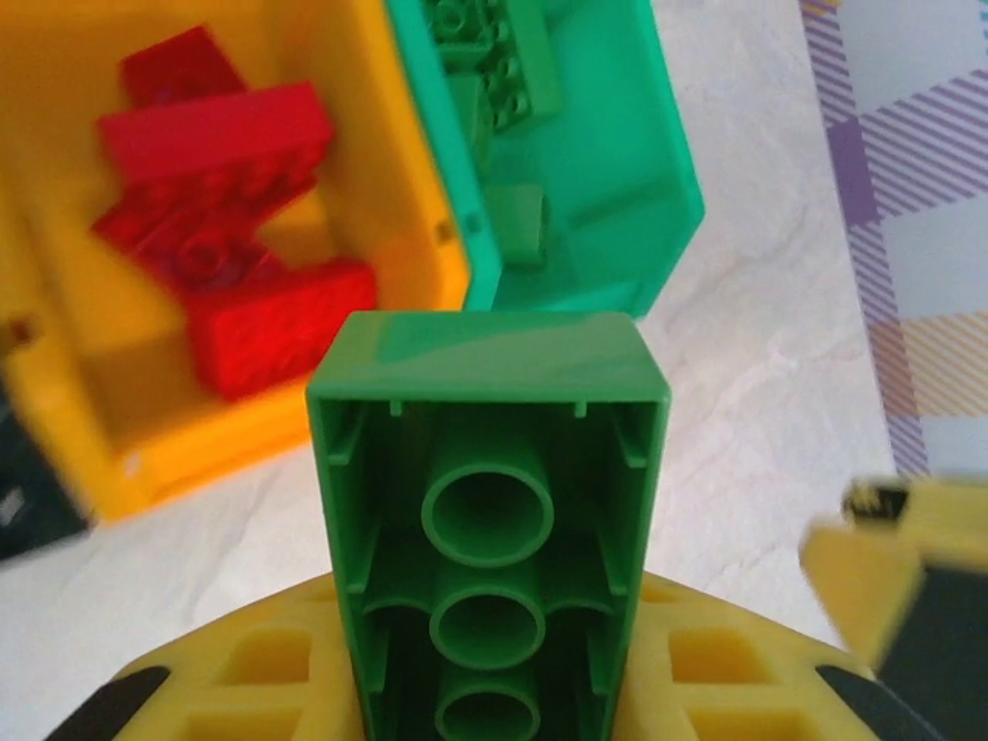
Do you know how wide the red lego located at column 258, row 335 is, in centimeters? about 3.4 cm
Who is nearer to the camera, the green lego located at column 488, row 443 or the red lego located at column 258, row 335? the green lego
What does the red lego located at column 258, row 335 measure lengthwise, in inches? about 2.6 in
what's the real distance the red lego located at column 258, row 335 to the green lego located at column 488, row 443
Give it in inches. about 6.2 in
